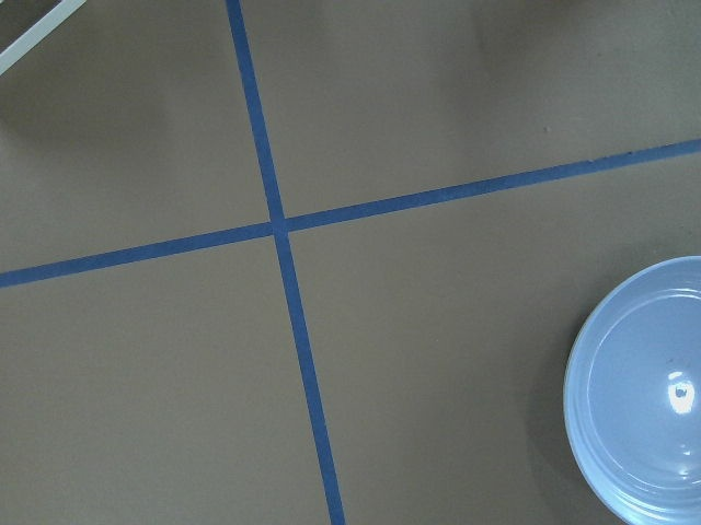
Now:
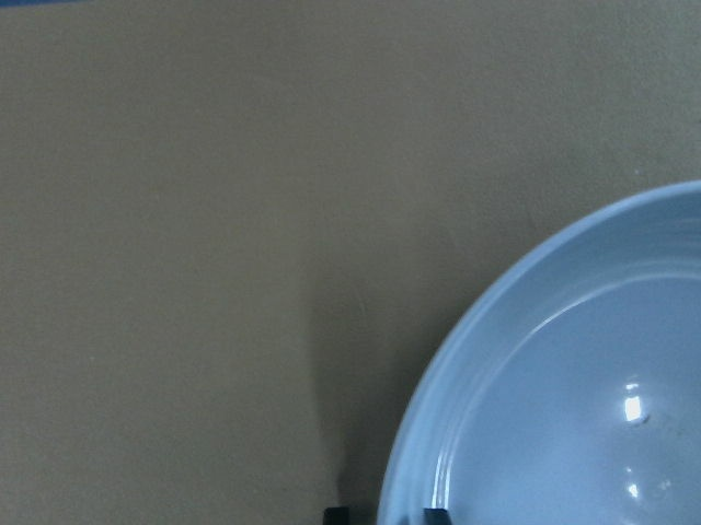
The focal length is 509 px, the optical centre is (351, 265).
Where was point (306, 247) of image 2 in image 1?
[516, 291]
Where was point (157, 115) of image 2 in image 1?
[458, 241]
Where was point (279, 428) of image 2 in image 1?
[508, 368]
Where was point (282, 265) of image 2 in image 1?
[507, 299]
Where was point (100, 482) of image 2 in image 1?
[436, 391]
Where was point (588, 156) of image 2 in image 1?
[635, 248]
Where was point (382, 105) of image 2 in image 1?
[545, 232]
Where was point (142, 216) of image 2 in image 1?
[452, 281]
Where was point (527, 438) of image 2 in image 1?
[616, 371]
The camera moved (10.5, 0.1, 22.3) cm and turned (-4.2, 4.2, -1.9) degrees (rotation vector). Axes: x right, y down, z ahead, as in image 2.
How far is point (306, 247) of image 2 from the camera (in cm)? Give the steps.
In image 1: (516, 291)
Lens distortion: small
With the camera's turn undone = (516, 291) rotated by (4.2, -4.2, 1.9) degrees = (475, 258)
Shift in x = 475 - 306 = 169 px
Pixels from centre = 475 - 351 = 124 px
Depth = (focal length · move right - pixels from centre · move ahead) / shift = (509 · 10.5 - 124 · 22.3) / 169 = (5344.5 - 2765.2) / 169 = 2579.3 / 169 = 15.3 cm
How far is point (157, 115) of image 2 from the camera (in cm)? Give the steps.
In image 1: (458, 241)
Lens distortion: small
With the camera's turn undone = (458, 241) rotated by (4.2, -4.2, 1.9) degrees = (421, 207)
Shift in x = 421 - 157 = 264 px
Pixels from centre = 421 - 351 = 70 px
Depth = (focal length · move right - pixels from centre · move ahead) / shift = (509 · 10.5 - 70 · 22.3) / 264 = (5344.5 - 1561) / 264 = 3783.5 / 264 = 14.3 cm
